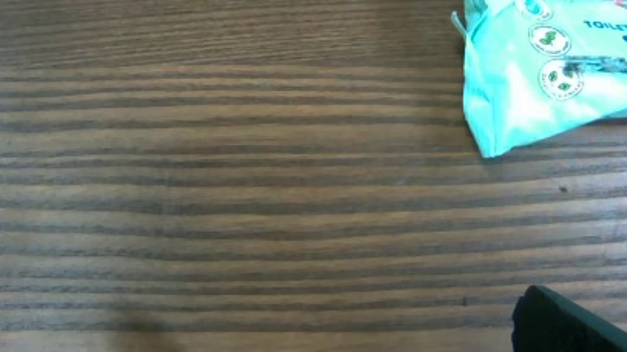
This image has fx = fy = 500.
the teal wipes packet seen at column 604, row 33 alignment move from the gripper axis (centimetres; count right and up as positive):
[+12.2, +3.0]
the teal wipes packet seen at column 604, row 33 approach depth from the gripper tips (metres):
0.101
